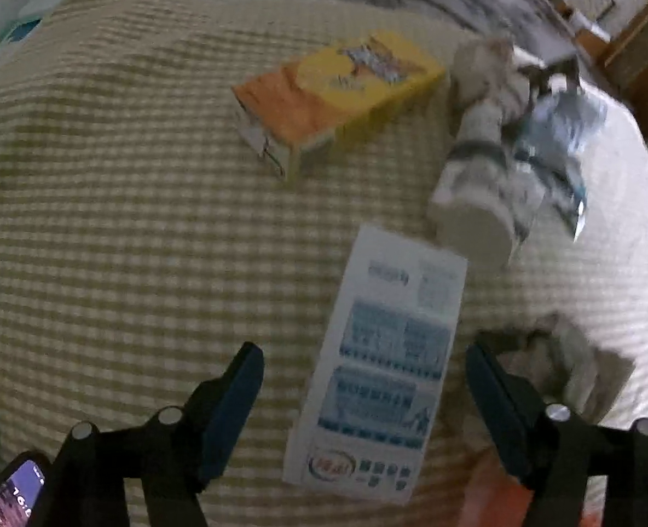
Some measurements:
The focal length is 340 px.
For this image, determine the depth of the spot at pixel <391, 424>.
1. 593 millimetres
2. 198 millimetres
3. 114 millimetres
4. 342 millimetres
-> 3. 114 millimetres
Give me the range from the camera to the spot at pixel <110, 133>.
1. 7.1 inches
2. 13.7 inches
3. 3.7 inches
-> 1. 7.1 inches
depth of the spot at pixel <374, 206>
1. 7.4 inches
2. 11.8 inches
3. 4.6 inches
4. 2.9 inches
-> 1. 7.4 inches
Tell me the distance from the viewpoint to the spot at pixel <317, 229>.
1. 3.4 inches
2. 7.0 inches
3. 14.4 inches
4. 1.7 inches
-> 2. 7.0 inches
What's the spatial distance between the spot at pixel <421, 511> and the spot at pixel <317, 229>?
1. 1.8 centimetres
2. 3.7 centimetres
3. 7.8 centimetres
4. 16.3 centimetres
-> 4. 16.3 centimetres
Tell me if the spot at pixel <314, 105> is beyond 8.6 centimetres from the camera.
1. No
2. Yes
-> 2. Yes
